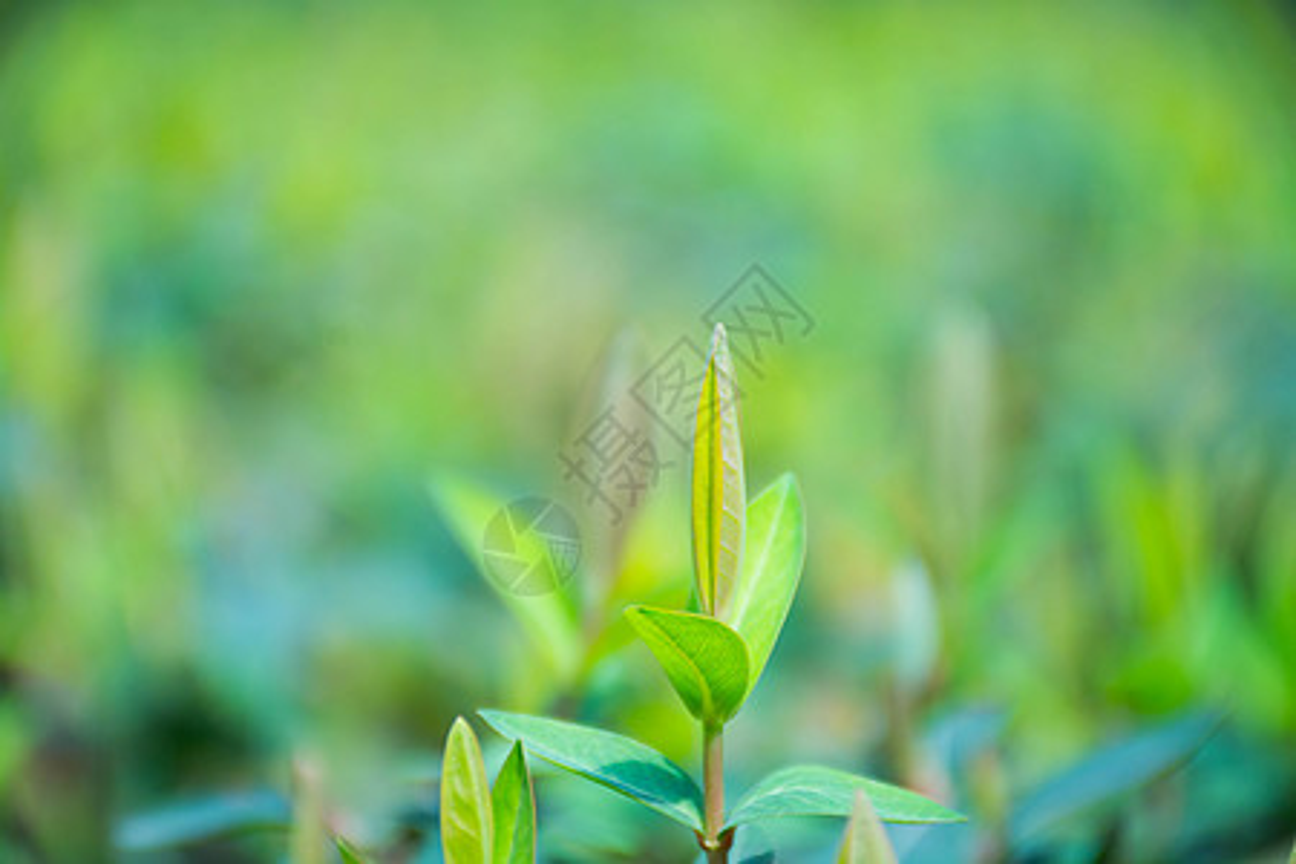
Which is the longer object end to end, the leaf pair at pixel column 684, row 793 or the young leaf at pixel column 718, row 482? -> The leaf pair.
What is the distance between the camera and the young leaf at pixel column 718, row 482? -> 9.4 in.
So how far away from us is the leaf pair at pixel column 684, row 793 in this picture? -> 9.8 in.
